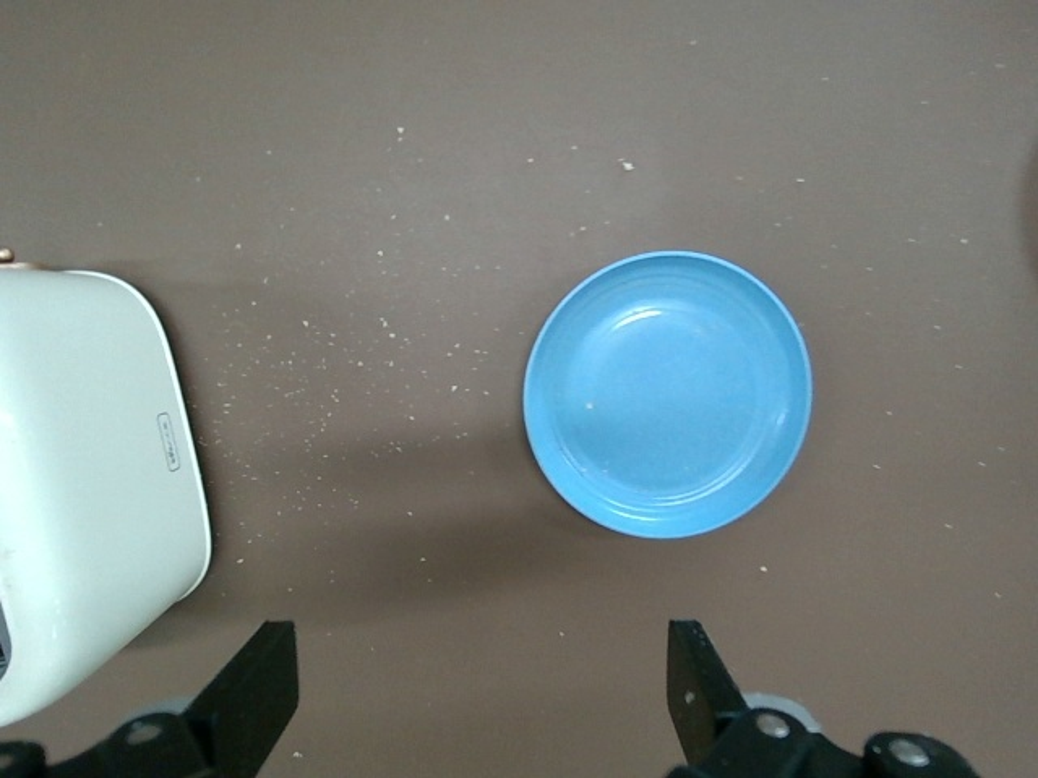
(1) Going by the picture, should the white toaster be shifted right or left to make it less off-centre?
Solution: Right.
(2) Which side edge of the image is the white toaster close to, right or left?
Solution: Left.
